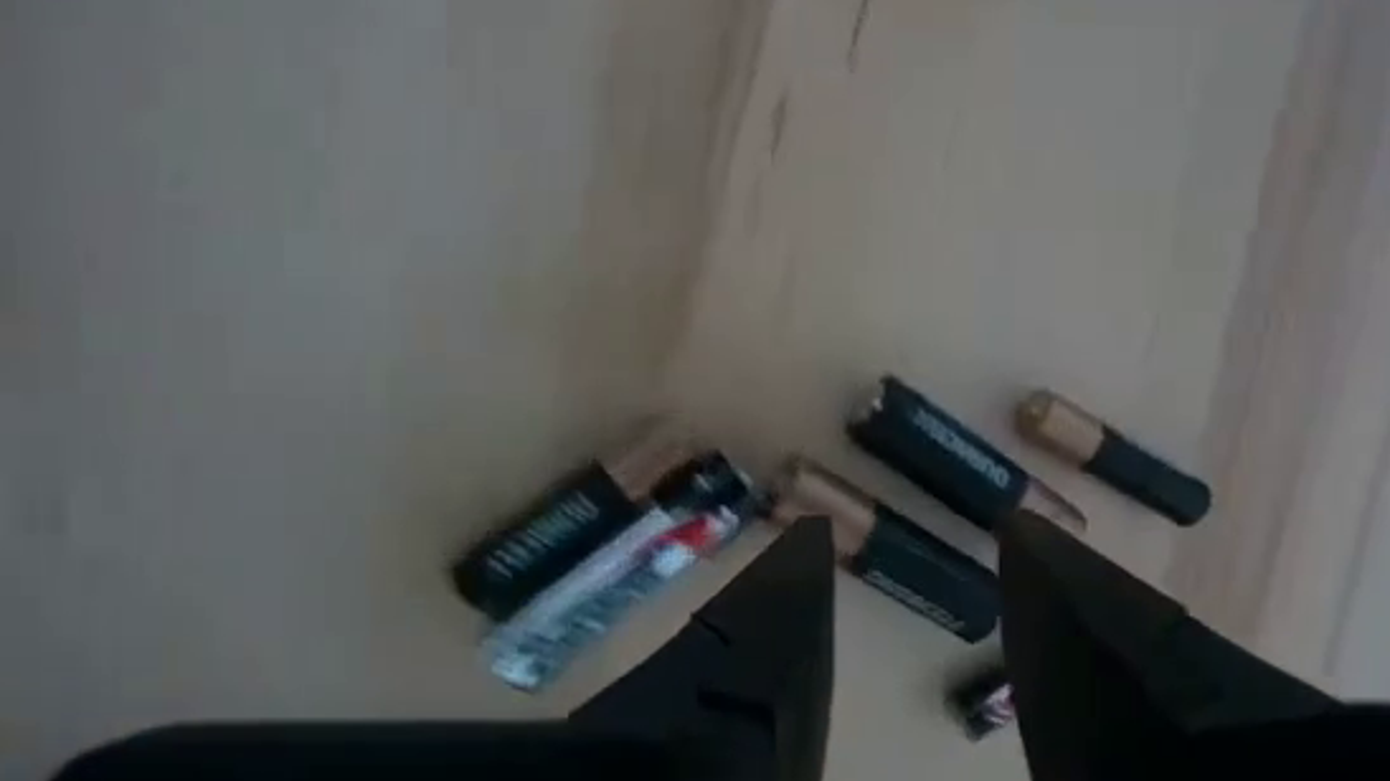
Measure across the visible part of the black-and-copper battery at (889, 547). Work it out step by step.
Physical span: about 1.3 cm
Edges: (869, 581), (907, 520)
Span in the image = sqrt((907 - 869)^2 + (581 - 520)^2) = 72 px
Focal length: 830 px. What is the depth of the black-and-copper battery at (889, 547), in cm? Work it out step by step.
Distance = focal length * physical span / span in the image = 830 * 1.3 / 72 = 15.0 cm
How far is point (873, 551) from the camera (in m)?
0.145
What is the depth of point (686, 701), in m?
0.061
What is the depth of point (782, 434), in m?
0.150
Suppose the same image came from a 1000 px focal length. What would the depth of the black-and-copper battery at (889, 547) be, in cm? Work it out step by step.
Distance = focal length * physical span / span in the image = 1000 * 1.3 / 72 = 18.1 cm
